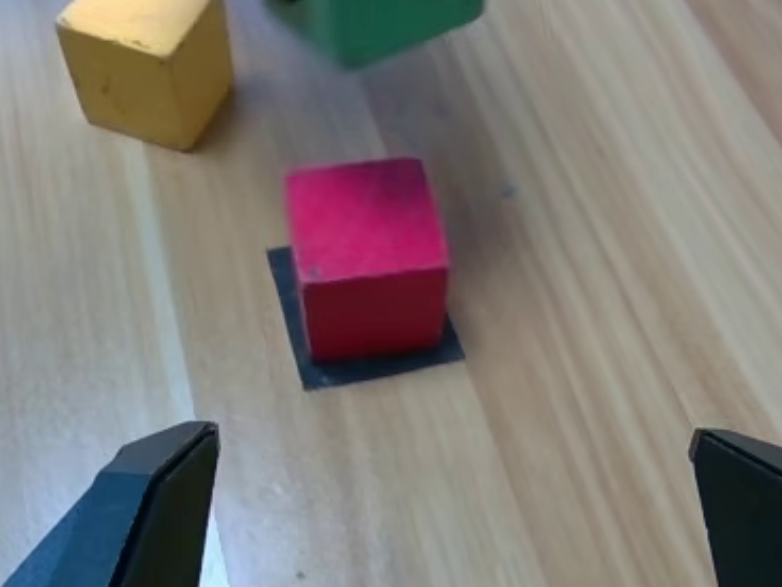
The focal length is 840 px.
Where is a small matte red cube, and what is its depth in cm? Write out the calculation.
Position in the image: (370, 256)
Edges: (357, 164), (384, 353)
Apparent size = √((384 − 357)² + (353 − 164)²) = 191 px
True size ≈ 5.4 cm
Distance = focal length × true size / apparent size = 840 × 5.4 / 191 = 23.7 cm
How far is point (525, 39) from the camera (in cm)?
31.6
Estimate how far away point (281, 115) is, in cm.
29.4
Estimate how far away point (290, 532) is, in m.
0.225
